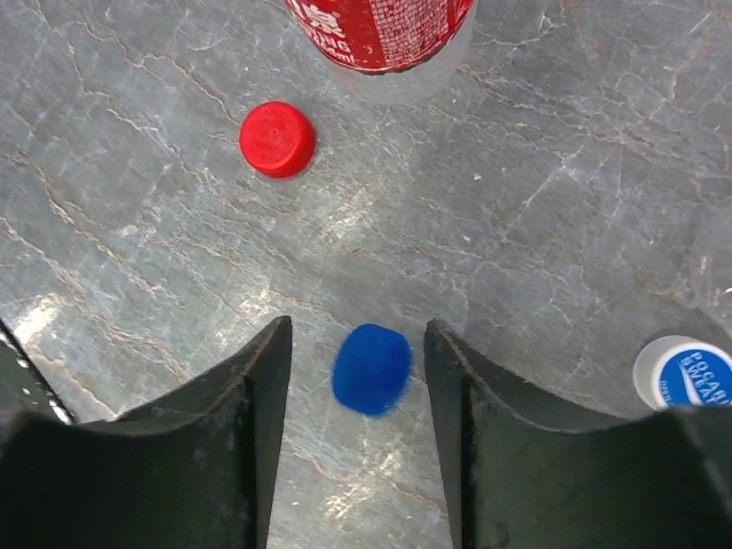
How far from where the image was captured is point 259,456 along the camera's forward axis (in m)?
0.098

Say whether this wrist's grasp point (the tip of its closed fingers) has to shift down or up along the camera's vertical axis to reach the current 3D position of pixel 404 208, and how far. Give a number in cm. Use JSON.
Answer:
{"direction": "up", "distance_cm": 4.6}

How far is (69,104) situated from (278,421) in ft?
0.670

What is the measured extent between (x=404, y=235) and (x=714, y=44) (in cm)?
13.9

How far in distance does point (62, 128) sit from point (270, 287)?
5.43 inches

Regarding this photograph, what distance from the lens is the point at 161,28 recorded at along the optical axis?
214 millimetres

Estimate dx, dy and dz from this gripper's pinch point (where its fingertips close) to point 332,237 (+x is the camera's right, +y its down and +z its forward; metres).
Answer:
(-0.012, -0.035, 0.047)

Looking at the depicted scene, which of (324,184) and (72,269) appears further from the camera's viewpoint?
(72,269)

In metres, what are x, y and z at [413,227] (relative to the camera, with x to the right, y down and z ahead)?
(0.021, -0.021, 0.190)

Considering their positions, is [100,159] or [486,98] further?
[100,159]

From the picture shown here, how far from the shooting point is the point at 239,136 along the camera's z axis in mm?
205

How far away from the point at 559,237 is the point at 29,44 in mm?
276

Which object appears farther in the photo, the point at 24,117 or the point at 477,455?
the point at 24,117

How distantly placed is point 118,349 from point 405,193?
156mm

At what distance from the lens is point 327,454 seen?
19.5cm

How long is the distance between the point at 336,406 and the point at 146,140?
0.508ft

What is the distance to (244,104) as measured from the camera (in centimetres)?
20.6

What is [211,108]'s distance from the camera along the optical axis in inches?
8.22

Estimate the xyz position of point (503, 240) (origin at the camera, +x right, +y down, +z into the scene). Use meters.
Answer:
(0.057, -0.014, 0.183)

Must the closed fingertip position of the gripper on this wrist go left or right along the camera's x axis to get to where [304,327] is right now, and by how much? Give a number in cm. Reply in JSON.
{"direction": "left", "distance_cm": 2.4}

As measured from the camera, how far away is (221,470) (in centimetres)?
7.3

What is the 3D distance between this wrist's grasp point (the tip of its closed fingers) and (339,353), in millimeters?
48

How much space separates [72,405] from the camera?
0.721 ft

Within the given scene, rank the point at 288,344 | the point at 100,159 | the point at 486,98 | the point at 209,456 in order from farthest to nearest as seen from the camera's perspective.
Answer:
the point at 100,159, the point at 486,98, the point at 288,344, the point at 209,456

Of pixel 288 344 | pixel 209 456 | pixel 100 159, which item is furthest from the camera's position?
pixel 100 159

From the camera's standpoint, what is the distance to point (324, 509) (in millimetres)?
195

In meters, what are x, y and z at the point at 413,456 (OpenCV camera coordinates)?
(0.021, 0.076, 0.188)
